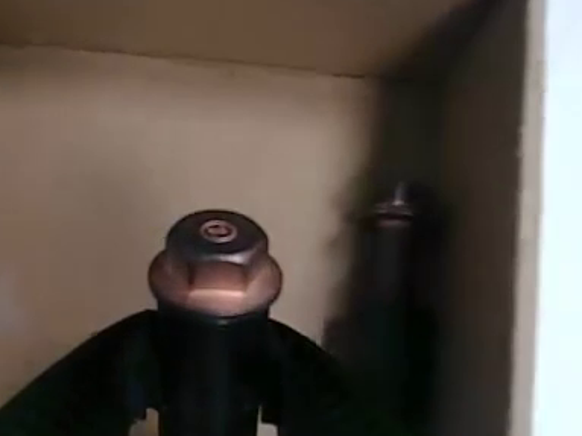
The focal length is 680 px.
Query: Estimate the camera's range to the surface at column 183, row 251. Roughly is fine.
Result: 12 cm
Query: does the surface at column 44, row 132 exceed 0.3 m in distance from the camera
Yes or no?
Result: no
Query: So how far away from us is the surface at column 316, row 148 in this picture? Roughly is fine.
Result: 19 cm
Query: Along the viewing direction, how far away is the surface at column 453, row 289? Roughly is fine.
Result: 16 cm
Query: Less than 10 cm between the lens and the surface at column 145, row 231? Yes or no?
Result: no
